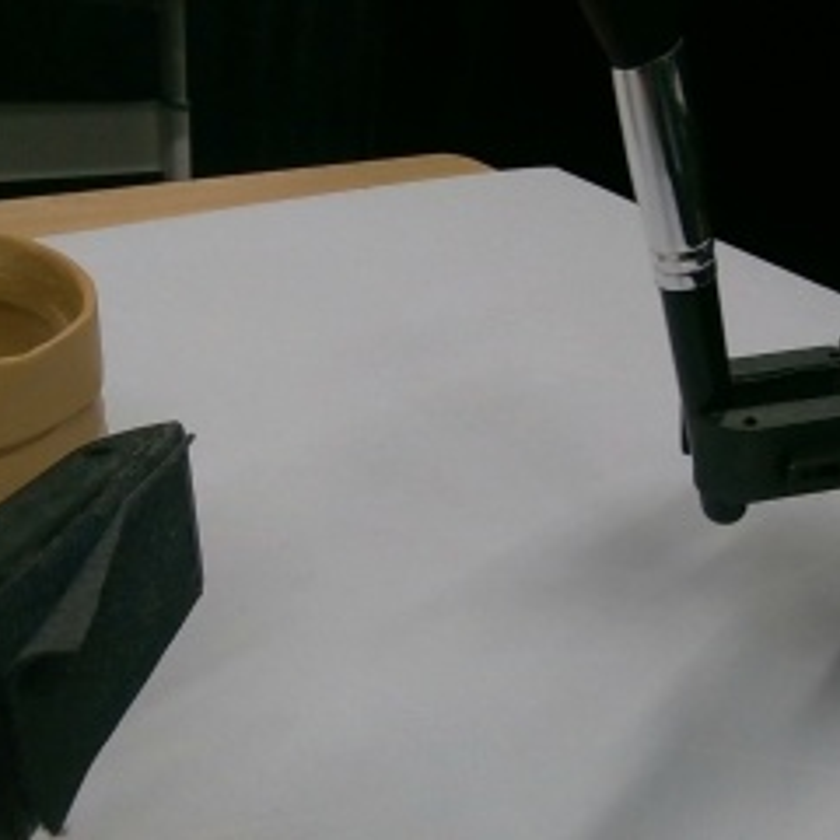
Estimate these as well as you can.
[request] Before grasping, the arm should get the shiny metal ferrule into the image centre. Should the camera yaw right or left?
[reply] Right
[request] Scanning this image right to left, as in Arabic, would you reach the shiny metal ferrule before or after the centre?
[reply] Before
